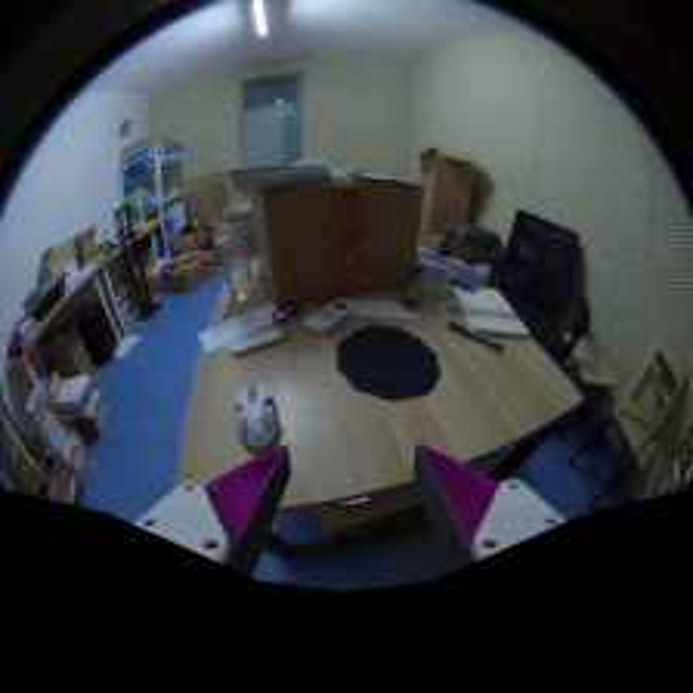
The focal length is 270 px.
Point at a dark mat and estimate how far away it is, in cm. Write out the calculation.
Position in the image: (391, 363)
Opposite edges: (338, 363), (437, 363)
Size in pixels = 437 - 338 = 99 px
True size ~ 19.7 cm
Depth = focal length * true size / size in pixels = 270 * 19.7 / 99 = 53.7 cm
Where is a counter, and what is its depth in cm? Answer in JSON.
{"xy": [357, 419], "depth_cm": 41.8}
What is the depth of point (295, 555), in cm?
77.5
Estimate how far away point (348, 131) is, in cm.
284.2
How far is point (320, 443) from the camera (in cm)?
38.2
